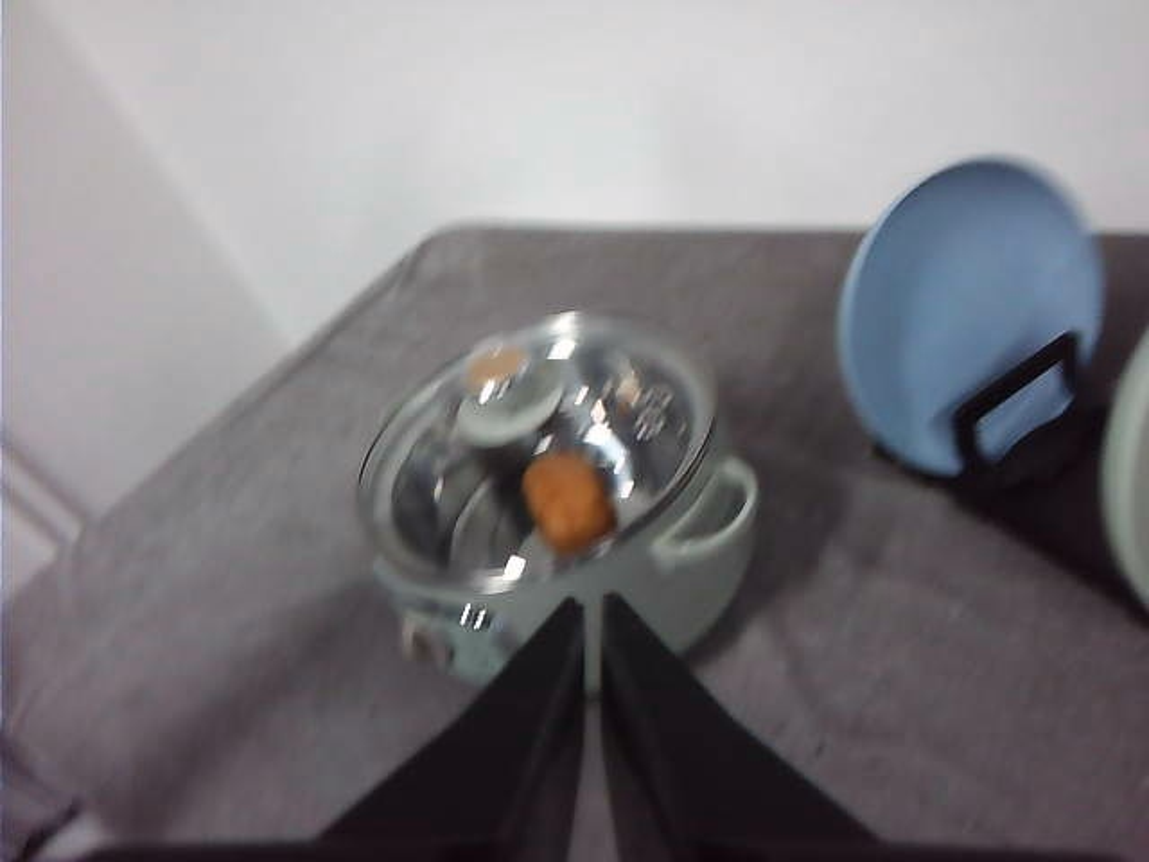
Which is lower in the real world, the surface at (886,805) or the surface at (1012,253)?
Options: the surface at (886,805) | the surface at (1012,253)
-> the surface at (886,805)
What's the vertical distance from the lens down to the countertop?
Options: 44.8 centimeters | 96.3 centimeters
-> 44.8 centimeters
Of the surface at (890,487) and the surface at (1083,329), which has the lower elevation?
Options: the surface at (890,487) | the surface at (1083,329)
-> the surface at (890,487)
